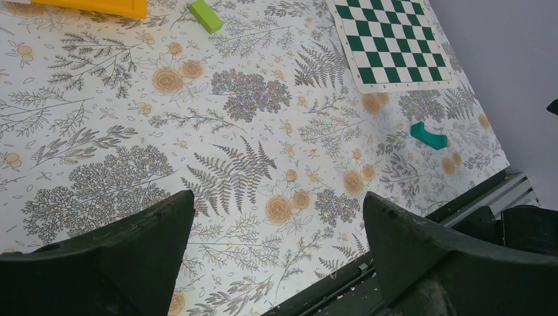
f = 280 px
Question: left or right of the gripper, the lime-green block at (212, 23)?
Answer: I'm going with left.

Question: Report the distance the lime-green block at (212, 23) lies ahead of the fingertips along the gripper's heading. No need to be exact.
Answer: That'd be 14in.

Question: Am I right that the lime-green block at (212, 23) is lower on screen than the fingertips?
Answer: No.

